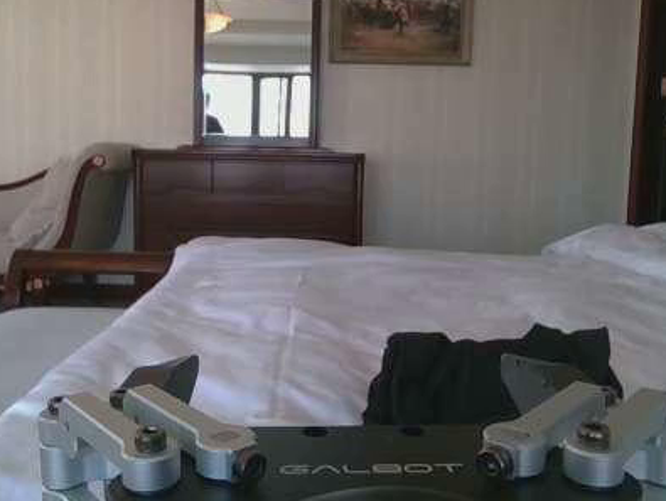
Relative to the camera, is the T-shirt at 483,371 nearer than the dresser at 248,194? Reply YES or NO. YES
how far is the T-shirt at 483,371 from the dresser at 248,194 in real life About 2.70 m
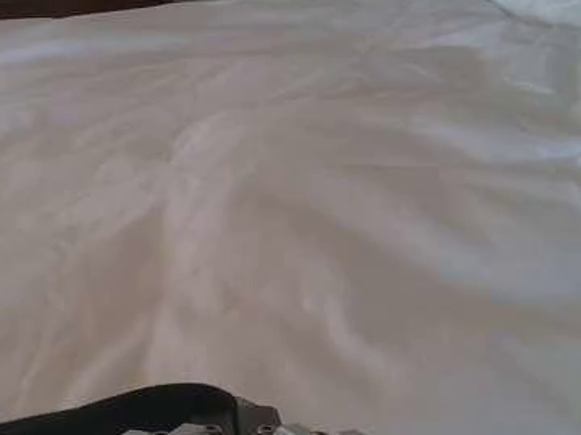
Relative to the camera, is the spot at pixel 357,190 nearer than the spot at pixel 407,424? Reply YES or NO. NO
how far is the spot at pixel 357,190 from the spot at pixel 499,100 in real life About 0.19 m
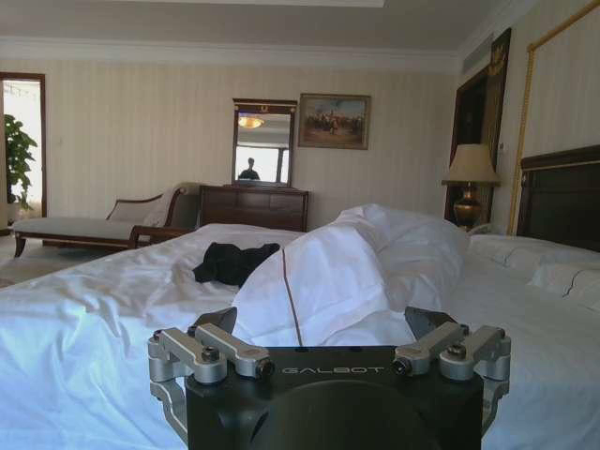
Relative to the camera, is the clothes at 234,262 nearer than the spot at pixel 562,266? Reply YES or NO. YES
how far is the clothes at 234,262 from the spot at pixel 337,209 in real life About 3.21 m
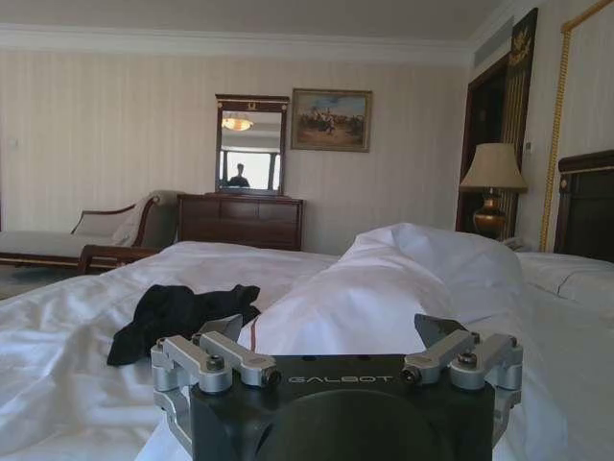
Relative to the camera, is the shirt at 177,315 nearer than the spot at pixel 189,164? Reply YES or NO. YES
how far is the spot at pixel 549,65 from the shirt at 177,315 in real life About 2.66 m
